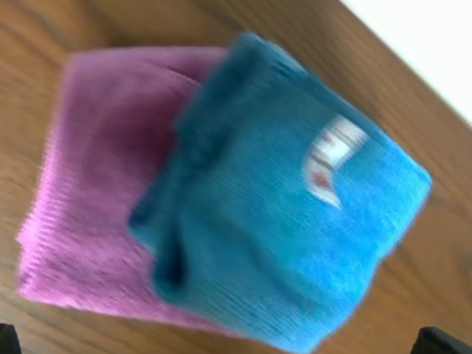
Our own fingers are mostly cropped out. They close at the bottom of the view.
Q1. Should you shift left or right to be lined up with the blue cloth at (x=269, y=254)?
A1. Right.

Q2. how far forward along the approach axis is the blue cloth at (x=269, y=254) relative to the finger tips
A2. 82 mm.

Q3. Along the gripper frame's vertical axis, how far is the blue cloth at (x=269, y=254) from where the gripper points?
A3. 30 mm down.

